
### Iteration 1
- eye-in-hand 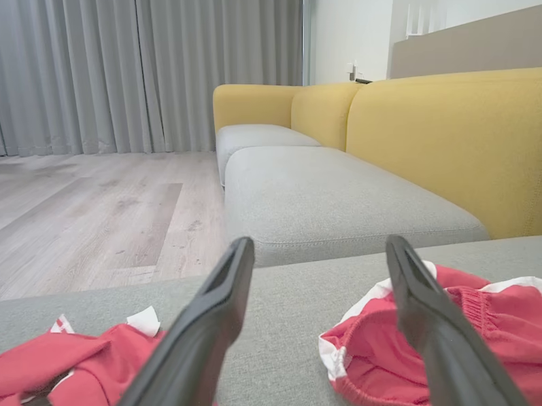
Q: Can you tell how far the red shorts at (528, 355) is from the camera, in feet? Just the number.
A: 0.6
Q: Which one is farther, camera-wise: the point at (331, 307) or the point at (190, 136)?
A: point at (190, 136)
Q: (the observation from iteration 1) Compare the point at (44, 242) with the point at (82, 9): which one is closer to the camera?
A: point at (44, 242)
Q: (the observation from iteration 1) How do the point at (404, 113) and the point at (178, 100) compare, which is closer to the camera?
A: point at (404, 113)

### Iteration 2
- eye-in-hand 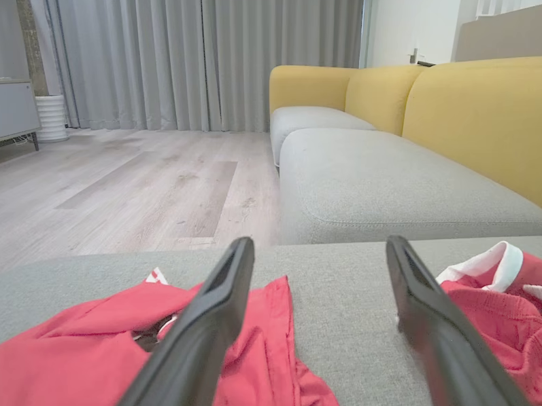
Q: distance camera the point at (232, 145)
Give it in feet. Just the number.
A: 9.5
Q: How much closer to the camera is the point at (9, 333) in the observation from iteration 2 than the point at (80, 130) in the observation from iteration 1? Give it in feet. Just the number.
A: 10.1
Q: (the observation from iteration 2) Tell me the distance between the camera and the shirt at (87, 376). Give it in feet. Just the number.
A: 0.6
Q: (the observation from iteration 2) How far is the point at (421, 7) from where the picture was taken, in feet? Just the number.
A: 6.6
